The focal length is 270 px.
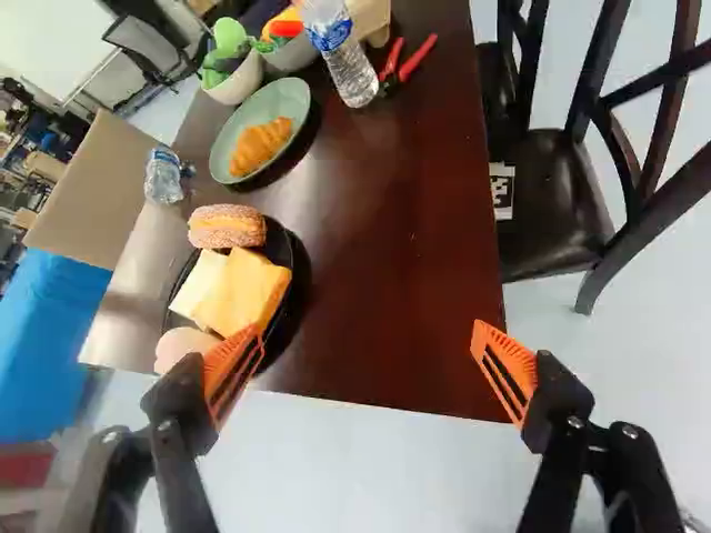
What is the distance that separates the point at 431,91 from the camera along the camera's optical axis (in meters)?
0.368

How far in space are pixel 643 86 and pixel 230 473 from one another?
1.607m

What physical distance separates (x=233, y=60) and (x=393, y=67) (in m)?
0.373

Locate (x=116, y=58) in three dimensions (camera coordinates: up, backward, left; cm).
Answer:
(299.2, -348.1, 343.7)

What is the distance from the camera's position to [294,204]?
0.409 m

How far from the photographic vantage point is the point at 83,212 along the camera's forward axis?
0.645 metres

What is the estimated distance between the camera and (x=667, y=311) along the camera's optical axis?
71.9cm

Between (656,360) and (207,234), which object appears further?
(656,360)

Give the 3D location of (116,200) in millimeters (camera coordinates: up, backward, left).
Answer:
(203, -700, 672)

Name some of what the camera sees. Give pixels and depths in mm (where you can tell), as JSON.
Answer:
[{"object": "square slices", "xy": [247, 291], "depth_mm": 327}, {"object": "green plate", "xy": [224, 151]}, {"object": "black chair", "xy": [544, 204], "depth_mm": 546}, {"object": "filled bun", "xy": [228, 228], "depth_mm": 359}, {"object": "croissant", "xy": [263, 146], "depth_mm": 461}]

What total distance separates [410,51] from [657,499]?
55.2cm

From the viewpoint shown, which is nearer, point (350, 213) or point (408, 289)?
point (408, 289)

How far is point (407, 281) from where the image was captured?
0.916 ft

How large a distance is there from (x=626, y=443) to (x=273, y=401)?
3.933 feet

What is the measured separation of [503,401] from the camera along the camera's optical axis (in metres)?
0.140

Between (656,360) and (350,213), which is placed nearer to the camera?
(350,213)

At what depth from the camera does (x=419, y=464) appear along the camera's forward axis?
2.569 feet

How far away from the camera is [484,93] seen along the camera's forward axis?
0.702 m
